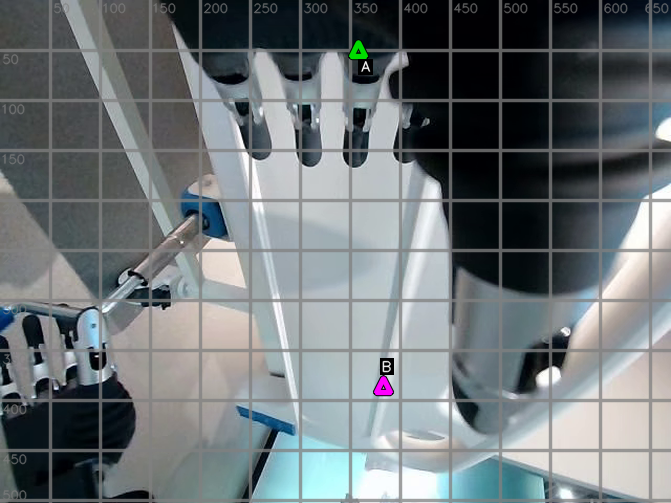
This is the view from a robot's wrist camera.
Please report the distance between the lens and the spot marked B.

332 mm

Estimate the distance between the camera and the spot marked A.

74 mm

